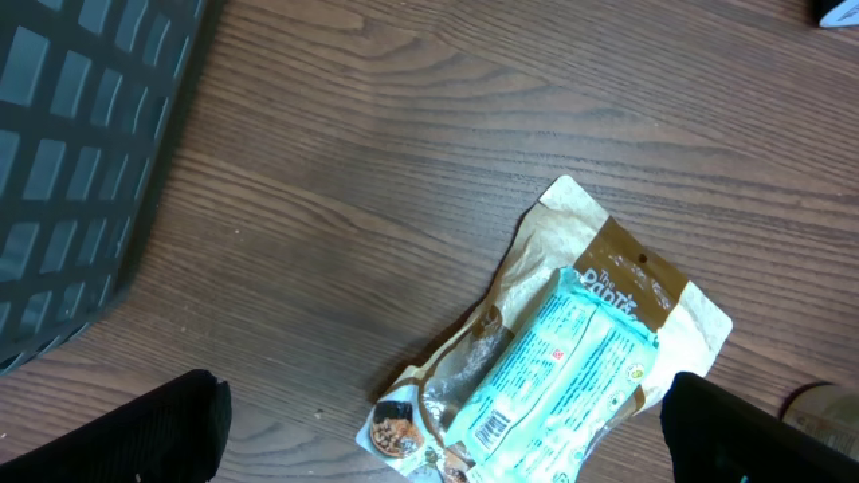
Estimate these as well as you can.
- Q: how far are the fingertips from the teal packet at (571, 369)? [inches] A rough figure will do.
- 7 in.
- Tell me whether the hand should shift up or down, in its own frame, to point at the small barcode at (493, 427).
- Down.
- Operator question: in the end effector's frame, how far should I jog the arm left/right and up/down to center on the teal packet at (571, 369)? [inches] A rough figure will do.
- Right by 3 in and down by 4 in.
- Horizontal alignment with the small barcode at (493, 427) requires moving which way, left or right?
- Right.
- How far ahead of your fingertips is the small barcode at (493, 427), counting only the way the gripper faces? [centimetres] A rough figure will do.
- 11 cm.
